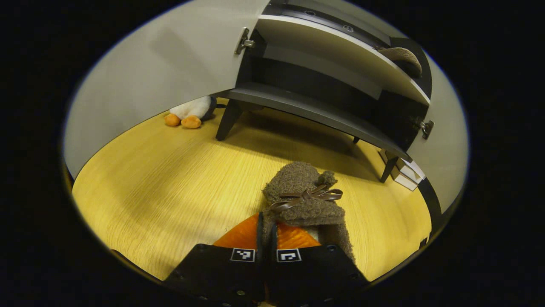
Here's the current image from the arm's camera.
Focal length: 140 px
Compute the depth of the white plush toy at [194, 111] in camera coordinates. Roughly is fine. about 0.28 m
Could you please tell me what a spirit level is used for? Checking whether a surface is level.
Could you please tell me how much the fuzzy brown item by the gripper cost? I'm sorry, but the photo doesn't show what it cost.
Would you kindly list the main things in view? Open cabinet, plush toy, fuzzy brown item, gripper, wood-grain floor.
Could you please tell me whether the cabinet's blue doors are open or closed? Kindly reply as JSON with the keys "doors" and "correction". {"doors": "open", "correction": "The doors are light grey or white, not blue."}
How much farther into the scene does the spot at [213, 183] lie than the spot at [320, 218]? Roughly is fine. about 0.08 m
